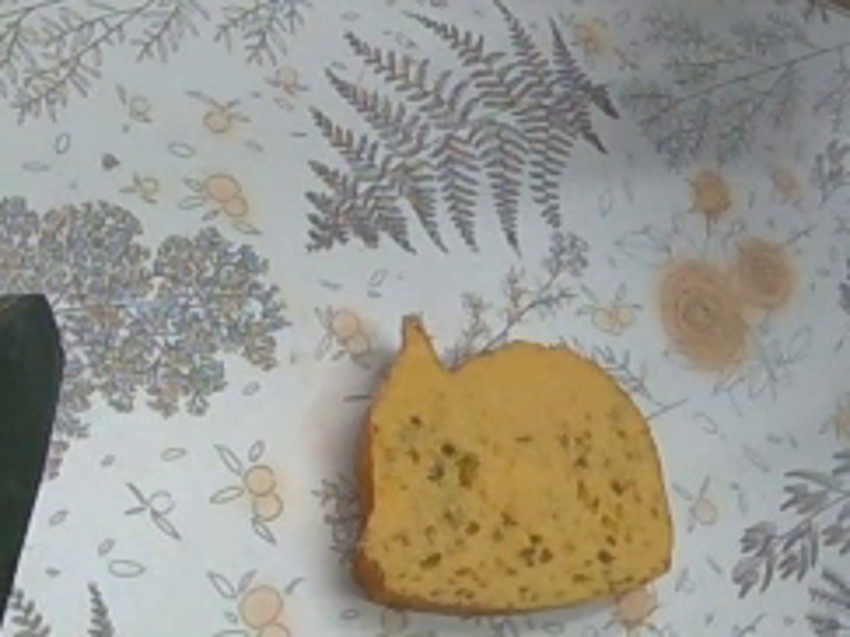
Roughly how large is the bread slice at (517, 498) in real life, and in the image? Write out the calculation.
True size ≈ 8.6 cm
Endpoints: (506, 611), (533, 343)
Apparent size = √((533 − 506)² + (611 − 343)²) = 269 px
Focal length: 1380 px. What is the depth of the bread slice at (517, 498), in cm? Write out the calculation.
Distance from the camera = focal length × true size ÷ apparent size = 1380 × 8.6 ÷ 269 = 44.1 cm
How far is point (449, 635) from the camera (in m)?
0.419
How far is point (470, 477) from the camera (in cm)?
41.8
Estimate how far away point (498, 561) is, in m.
0.411
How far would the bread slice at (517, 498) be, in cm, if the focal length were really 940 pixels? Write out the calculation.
Distance from the camera = focal length × true size ÷ apparent size = 940 × 8.6 ÷ 269 = 30.1 cm
